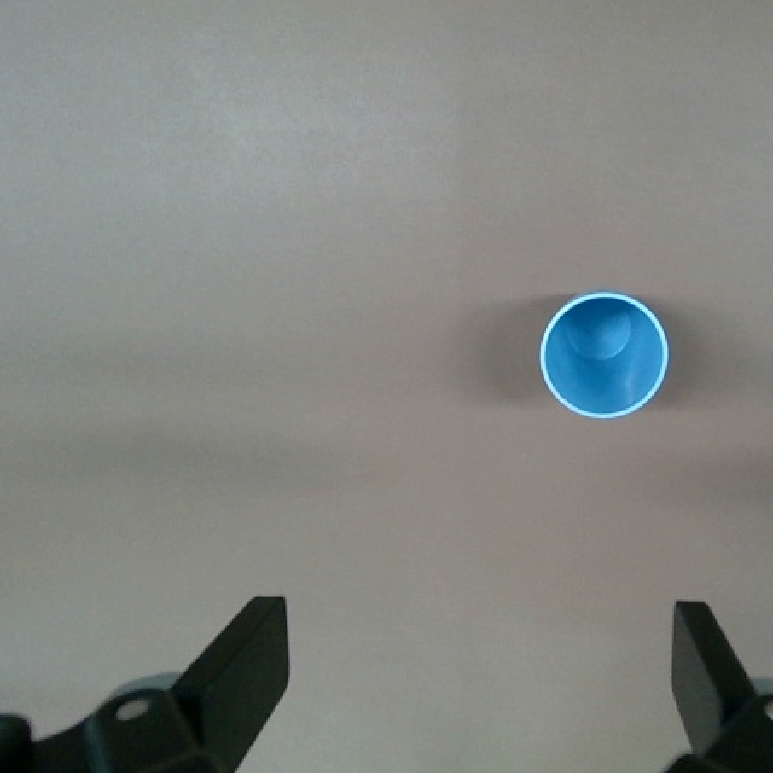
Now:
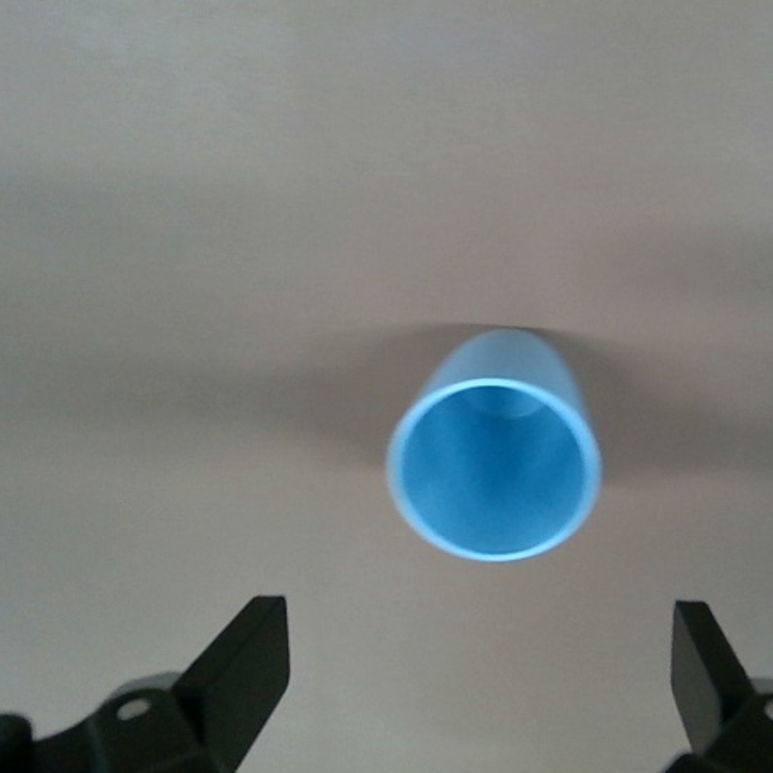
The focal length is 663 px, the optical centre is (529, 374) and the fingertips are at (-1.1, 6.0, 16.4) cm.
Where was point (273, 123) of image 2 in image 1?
[442, 169]
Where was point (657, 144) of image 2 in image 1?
[704, 164]
